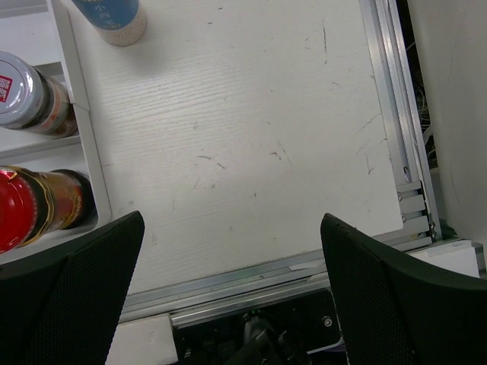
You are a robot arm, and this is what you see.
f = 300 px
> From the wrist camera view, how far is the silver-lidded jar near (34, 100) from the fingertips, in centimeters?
21.5 cm
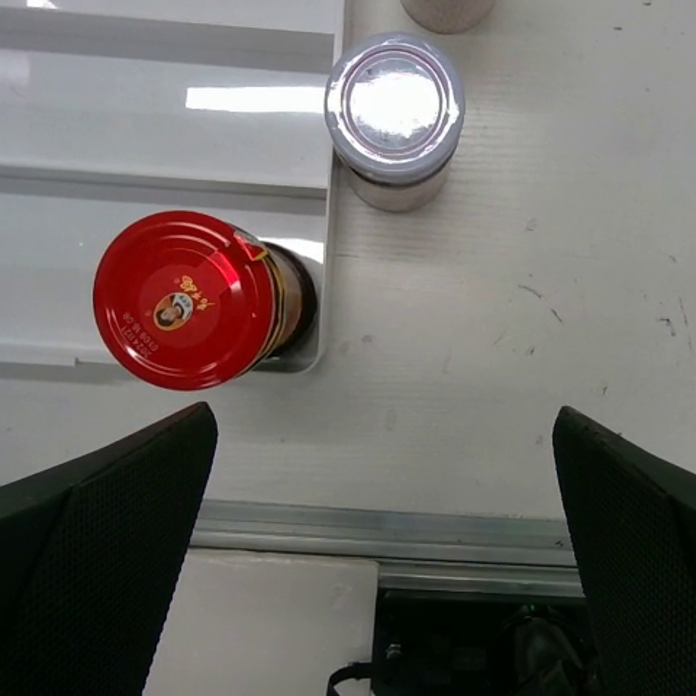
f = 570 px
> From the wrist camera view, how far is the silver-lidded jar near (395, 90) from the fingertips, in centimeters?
15.8 cm
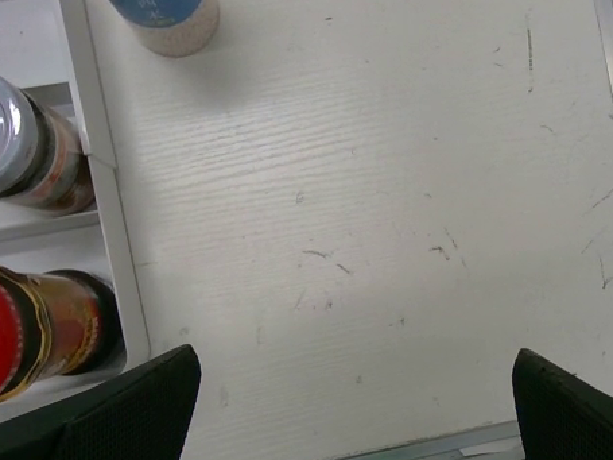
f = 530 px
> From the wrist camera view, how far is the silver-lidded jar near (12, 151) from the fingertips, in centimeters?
21.3 cm
